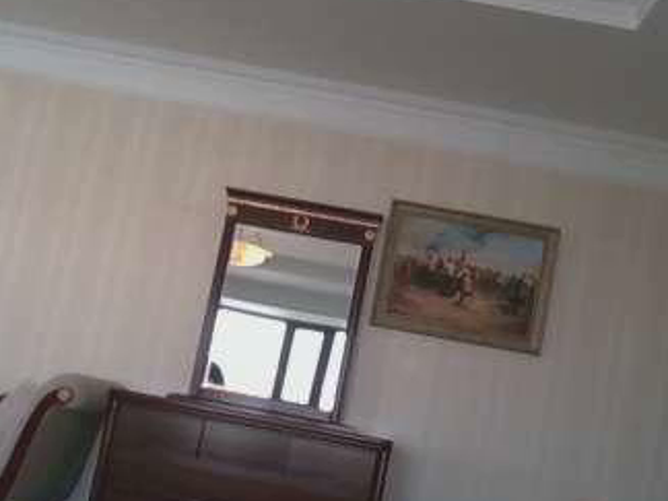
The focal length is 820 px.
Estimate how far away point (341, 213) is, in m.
3.72
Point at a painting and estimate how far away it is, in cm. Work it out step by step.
Location: (464, 275)
Edges: (383, 261), (549, 292)
Apparent size = sqrt((549 - 383)**2 + (292 - 261)**2) = 169 px
Real size ~ 78.1 cm
Depth = focal length * real size / apparent size = 820 * 78.1 / 169 = 378.9 cm
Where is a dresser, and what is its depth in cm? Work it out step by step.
Location: (291, 481)
Edges: (102, 454), (379, 494)
Apparent size = sqrt((379 - 102)**2 + (494 - 454)**2) = 280 px
Real size ~ 111.3 cm
Depth = focal length * real size / apparent size = 820 * 111.3 / 280 = 325.9 cm
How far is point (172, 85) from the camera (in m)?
3.87
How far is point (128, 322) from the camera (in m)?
3.76
